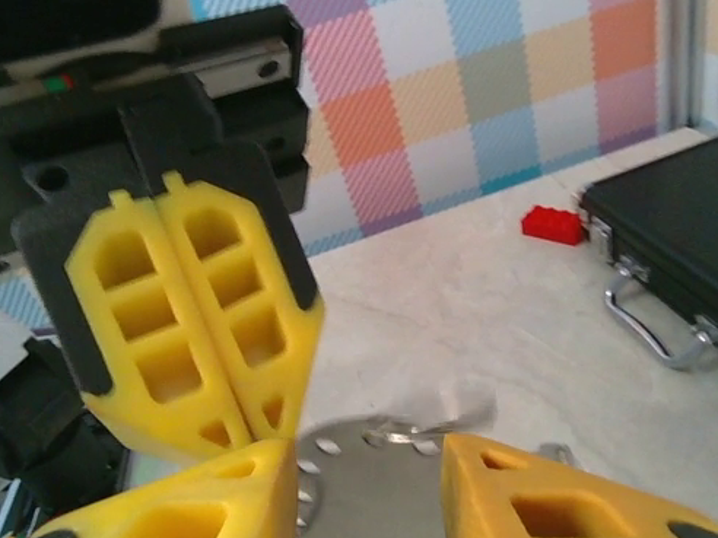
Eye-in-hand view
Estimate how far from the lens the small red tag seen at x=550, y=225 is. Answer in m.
0.60 m
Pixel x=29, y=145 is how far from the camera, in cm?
11 cm
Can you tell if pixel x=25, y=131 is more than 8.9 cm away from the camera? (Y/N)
Y
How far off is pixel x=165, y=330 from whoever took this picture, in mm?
111 mm
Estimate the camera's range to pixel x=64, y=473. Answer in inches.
18 in
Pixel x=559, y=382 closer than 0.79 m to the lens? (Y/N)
Y
